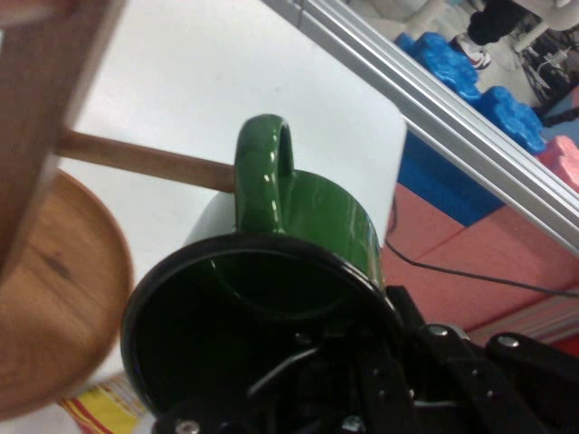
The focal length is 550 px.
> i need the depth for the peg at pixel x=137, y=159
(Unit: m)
0.178
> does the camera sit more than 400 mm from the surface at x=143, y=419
no
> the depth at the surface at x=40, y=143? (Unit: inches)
6.9
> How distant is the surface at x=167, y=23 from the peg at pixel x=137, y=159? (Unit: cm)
31.9
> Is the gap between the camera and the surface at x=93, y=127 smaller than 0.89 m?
yes
